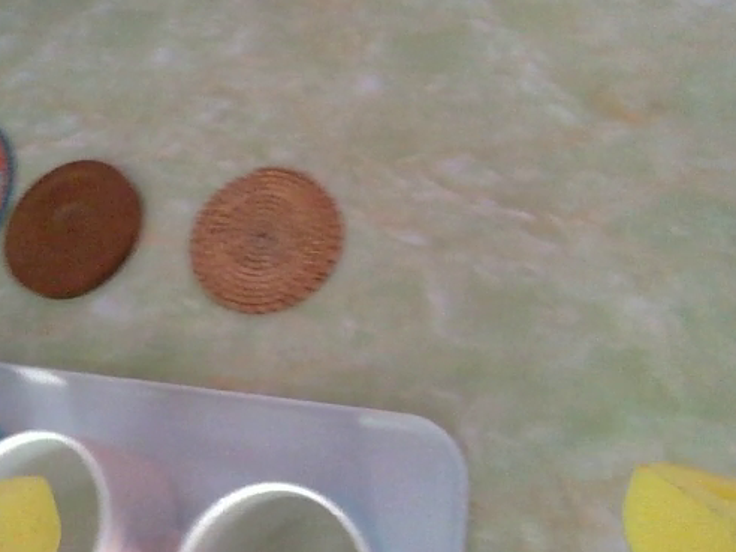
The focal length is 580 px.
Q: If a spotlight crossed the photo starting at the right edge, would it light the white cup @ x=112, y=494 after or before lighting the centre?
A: After
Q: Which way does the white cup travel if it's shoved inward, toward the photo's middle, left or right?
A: Right
